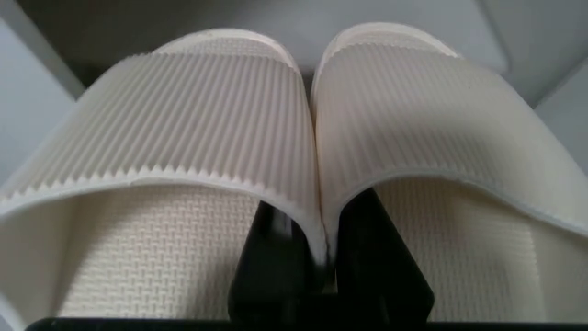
depth of the surface at (31, 80) (inches): 5.7
the surface at (336, 24) depth estimate (inches): 9.5
the surface at (199, 24) range from camera (inches): 9.7
depth to the surface at (468, 42) (inches): 8.9
distance the surface at (468, 42) to the surface at (199, 24) (inches): 8.3
3D dist the surface at (31, 80) to the surface at (336, 24) (inches): 7.9
